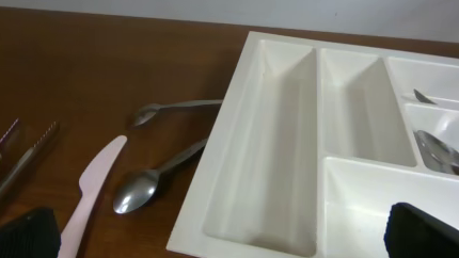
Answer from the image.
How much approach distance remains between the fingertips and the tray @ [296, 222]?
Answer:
5.6 inches
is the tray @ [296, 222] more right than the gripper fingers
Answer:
yes
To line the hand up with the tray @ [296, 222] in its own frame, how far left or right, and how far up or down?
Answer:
2.3 inches right, 5.6 inches down
